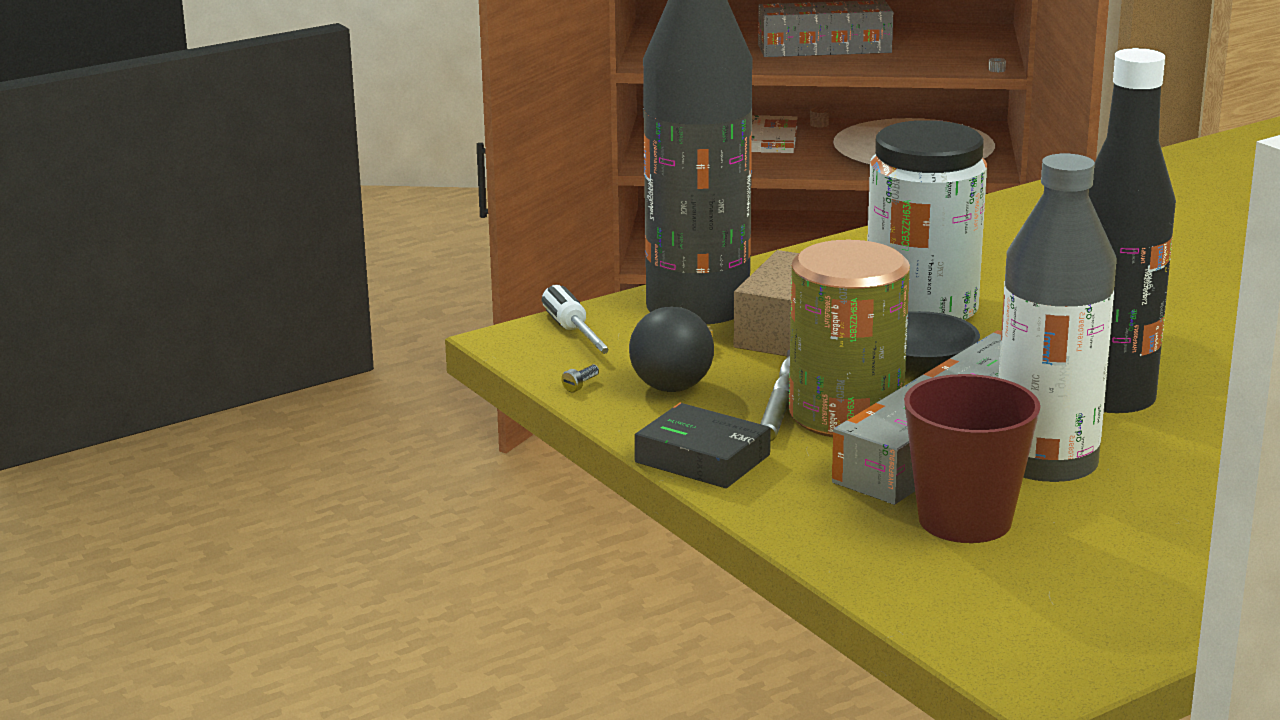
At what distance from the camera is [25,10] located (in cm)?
339.2

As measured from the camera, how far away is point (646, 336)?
1.374 meters

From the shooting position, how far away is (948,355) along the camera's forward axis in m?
1.400

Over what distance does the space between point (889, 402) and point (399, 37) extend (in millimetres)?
3052

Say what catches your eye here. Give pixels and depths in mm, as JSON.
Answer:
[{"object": "bolt", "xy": [578, 377], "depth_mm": 1396}]

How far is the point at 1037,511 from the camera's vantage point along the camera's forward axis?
49.00 inches

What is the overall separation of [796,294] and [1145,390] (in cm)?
24.3

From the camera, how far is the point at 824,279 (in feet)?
4.244

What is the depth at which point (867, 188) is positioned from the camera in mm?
3291

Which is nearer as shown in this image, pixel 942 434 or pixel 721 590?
pixel 942 434

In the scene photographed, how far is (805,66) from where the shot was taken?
3270 millimetres

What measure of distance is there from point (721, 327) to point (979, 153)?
0.218 metres

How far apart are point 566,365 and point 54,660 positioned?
1.495 m

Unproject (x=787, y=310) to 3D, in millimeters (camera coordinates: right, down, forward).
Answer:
(101, -34, 1436)

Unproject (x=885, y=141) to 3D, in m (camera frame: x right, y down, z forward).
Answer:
(0.170, -0.152, 1.456)

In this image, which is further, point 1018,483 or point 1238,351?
point 1018,483

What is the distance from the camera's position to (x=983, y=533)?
3.963 feet

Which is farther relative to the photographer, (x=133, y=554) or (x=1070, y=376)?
(x=133, y=554)
